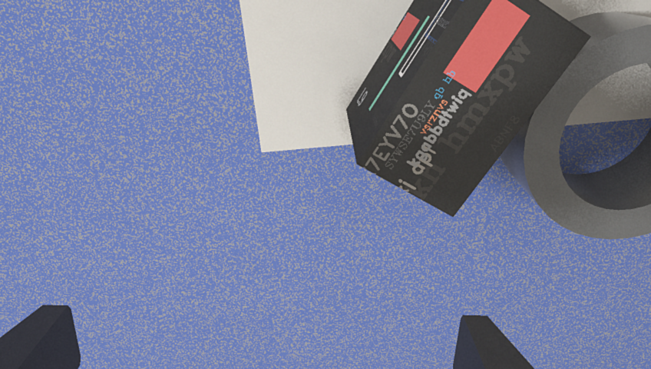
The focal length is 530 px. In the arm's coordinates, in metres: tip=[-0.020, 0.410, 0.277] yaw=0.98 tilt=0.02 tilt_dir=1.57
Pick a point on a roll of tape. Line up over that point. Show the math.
Roll of tape: pixel (536, 144)
Spot straight below the gripper: (297, 97)
Offset right in the picture: about 0.118 m
Offset up in the picture: about -0.007 m
Picture right, in the arm's axes = (cos(yaw), sin(yaw)) = (cos(0.98), sin(0.98)) = (0.557, 0.830)
Picture up, in the arm's axes = (-sin(yaw), cos(yaw)) = (-0.830, 0.557)
Move = offset right * picture right + offset up * picture up = 0.118 * (0.557, 0.830) + (-0.007) * (-0.830, 0.557) = (0.072, 0.094) m
New position = tip + move = (-0.020, 0.410) + (0.072, 0.094) = (0.052, 0.504) m
Distance to move = sqrt(0.072^2 + 0.094^2) = 0.118 m
Already lined up (within 0.02 m)? 0.118 >= 0.02, so no
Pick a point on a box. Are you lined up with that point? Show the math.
Box: pixel (457, 92)
Spot straight below the gripper: (297, 97)
Offset right in the picture: about 0.065 m
Offset up in the picture: about 0.027 m
Picture right, in the arm's axes = (cos(yaw), sin(yaw)) = (cos(0.98), sin(0.98)) = (0.557, 0.830)
Picture up, in the arm's axes = (-sin(yaw), cos(yaw)) = (-0.830, 0.557)
Move = offset right * picture right + offset up * picture up = 0.065 * (0.557, 0.830) + 0.027 * (-0.830, 0.557) = (0.014, 0.069) m
New position = tip + move = (-0.020, 0.410) + (0.014, 0.069) = (-0.006, 0.479) m
Distance to move = sqrt(0.014^2 + 0.069^2) = 0.070 m
Lined up (within 0.02 m)? 0.070 >= 0.02, so no
